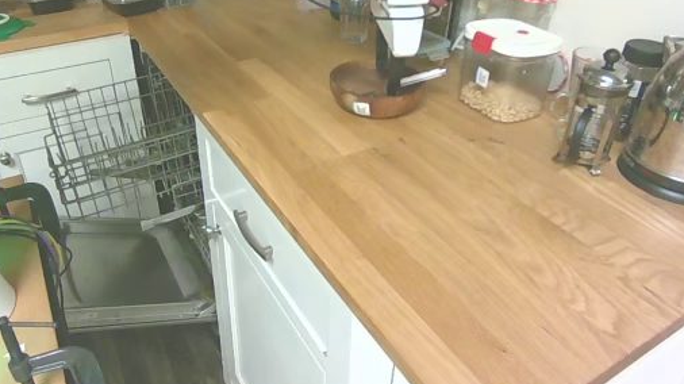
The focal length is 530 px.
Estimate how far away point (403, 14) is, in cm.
77.9
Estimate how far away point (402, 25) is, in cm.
78.2
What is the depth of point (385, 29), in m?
0.852
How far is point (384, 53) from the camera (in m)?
0.958
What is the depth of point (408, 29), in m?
0.785
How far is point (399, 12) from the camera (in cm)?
78.0
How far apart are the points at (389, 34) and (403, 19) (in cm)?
5.0
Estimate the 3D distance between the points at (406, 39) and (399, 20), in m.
0.031
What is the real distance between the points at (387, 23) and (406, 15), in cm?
6.5
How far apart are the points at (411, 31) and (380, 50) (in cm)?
16.8
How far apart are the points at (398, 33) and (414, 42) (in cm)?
3.1
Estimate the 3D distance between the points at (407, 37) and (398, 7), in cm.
4.6
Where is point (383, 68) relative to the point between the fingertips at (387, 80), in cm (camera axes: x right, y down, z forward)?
-0.2, -2.5, 3.1
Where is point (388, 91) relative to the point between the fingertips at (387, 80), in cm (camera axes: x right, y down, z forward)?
-0.5, 2.2, -4.3
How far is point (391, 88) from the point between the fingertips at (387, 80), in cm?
5.0
